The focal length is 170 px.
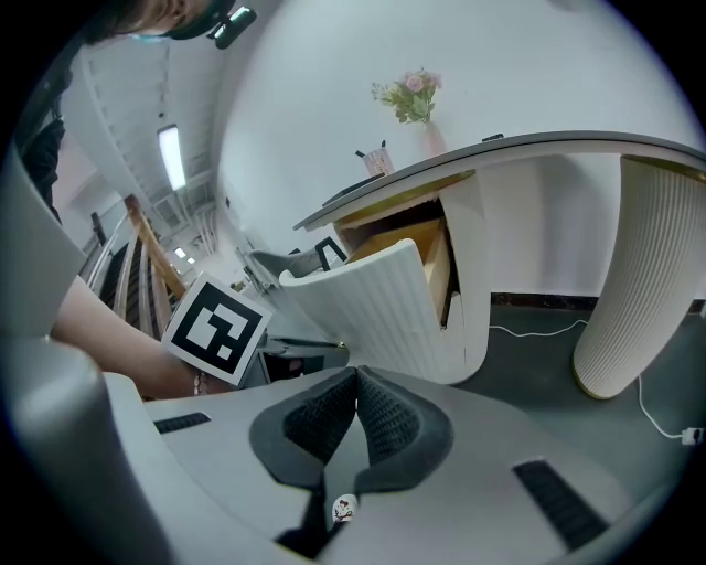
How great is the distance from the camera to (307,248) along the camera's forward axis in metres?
1.673

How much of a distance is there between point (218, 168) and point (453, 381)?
142.33 inches

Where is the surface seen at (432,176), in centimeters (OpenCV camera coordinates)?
(9.9, -13.4, 17.8)

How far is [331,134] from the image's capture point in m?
0.742

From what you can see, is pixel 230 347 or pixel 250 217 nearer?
pixel 230 347

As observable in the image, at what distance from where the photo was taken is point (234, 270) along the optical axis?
469.7cm

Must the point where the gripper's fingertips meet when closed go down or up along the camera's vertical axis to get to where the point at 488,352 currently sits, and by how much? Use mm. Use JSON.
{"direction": "down", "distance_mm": 254}

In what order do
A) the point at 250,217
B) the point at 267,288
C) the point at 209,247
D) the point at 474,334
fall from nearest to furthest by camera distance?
the point at 474,334, the point at 250,217, the point at 267,288, the point at 209,247

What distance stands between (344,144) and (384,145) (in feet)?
1.384

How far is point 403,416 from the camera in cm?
6.1

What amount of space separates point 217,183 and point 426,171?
3747mm

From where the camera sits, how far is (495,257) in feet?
2.068

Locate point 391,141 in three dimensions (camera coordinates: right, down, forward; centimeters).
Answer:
(16.6, -63.7, 61.5)

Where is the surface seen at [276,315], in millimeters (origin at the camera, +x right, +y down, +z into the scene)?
(-1142, 479, 2292)

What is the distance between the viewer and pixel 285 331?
5.828 feet

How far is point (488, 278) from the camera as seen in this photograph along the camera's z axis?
0.374m

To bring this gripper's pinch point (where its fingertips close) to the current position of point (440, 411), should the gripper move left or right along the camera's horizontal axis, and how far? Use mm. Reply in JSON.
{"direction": "right", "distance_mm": 42}

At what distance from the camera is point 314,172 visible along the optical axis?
0.989 m

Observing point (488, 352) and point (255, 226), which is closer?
point (488, 352)

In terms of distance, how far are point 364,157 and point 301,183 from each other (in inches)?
33.63

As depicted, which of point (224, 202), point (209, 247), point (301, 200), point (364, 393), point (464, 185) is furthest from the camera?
point (209, 247)

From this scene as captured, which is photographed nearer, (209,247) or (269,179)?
(269,179)

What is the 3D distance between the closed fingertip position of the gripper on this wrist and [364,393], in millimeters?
25

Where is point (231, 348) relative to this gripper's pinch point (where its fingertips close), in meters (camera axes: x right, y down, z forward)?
(-0.095, 0.002, 0.008)

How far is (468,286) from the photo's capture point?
0.332 m

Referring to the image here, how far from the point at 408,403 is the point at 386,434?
0.091ft

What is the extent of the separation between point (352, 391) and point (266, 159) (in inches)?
69.79
